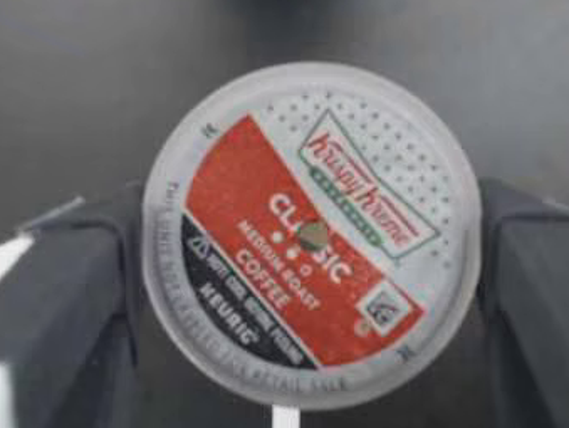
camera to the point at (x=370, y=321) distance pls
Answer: 120 mm
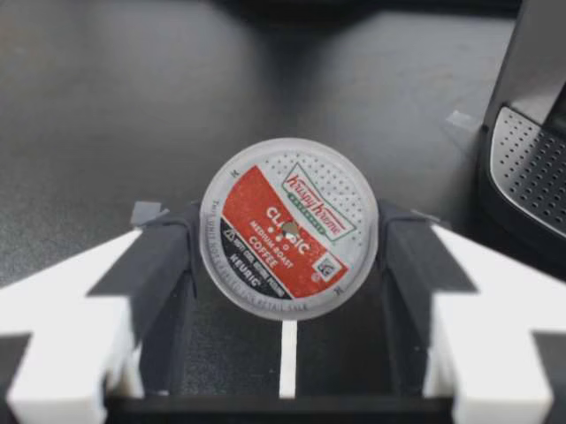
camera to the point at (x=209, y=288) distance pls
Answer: 368 mm
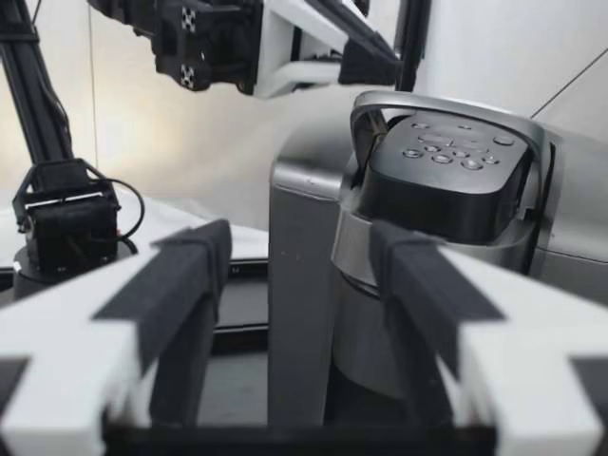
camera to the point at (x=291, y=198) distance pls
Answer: 402 mm
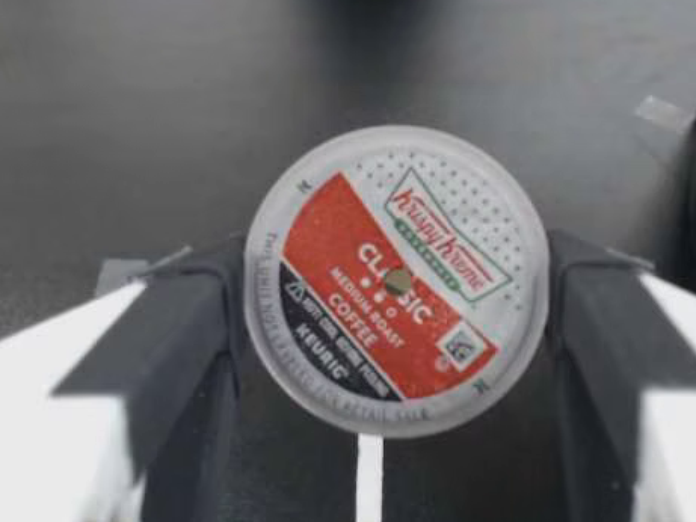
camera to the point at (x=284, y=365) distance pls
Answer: 123 mm
